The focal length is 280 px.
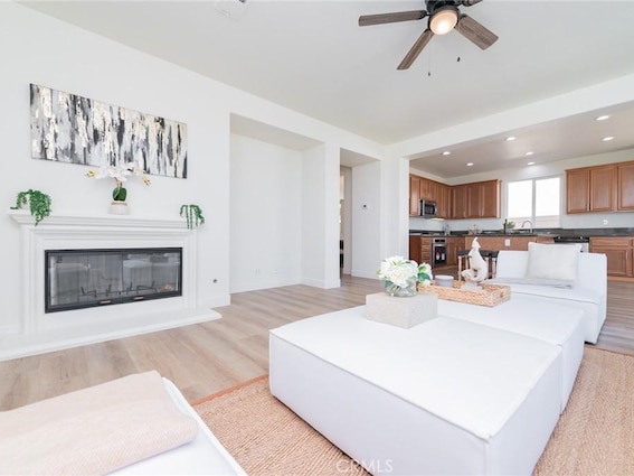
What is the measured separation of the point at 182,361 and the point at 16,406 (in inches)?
31.3

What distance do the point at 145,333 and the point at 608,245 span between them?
7.71 meters

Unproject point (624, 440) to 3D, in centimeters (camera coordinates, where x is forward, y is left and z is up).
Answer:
(117, -133, -88)

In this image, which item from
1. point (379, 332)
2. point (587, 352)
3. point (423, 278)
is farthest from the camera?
point (587, 352)

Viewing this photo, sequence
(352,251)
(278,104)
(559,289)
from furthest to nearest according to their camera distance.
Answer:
(352,251)
(278,104)
(559,289)

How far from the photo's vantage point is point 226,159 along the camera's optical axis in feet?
11.5

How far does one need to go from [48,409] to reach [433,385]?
1.11 metres

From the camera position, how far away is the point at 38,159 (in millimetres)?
2428

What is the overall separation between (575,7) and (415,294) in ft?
9.08

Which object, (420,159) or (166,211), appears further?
(420,159)

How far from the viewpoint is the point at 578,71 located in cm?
301

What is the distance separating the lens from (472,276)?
231cm

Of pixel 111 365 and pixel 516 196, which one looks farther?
pixel 516 196

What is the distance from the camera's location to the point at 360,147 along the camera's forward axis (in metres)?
5.16

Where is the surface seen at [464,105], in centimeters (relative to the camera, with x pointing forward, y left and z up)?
(387, -209, 187)

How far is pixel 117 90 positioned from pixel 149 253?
1677 mm

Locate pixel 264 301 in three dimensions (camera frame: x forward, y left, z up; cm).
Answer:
(366, 69, -84)

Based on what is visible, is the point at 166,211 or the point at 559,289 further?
the point at 166,211

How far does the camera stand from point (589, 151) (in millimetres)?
5568

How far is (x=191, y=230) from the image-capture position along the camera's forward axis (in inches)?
125

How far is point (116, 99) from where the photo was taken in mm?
2814

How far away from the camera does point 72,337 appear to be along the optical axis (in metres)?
2.25

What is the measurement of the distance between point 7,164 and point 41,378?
5.86 feet
